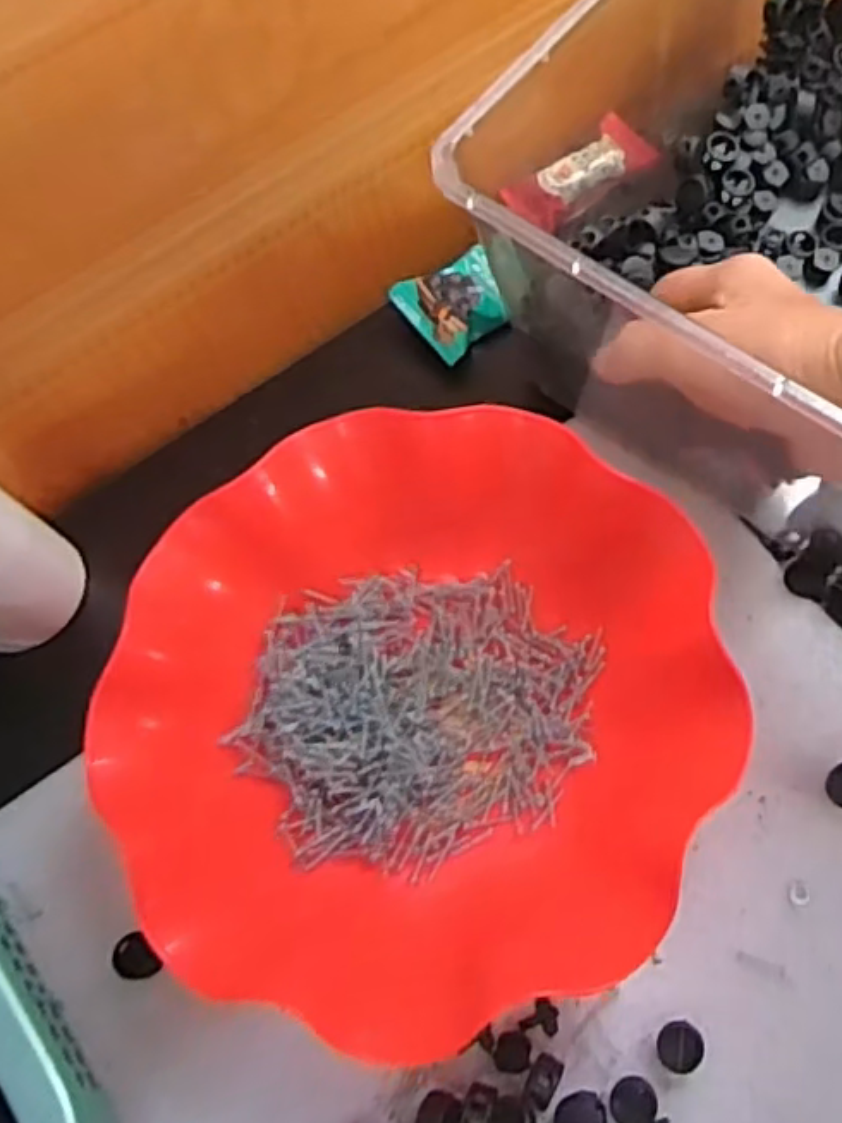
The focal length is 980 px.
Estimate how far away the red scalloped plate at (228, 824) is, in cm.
37.1
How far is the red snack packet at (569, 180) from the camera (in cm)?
50.8
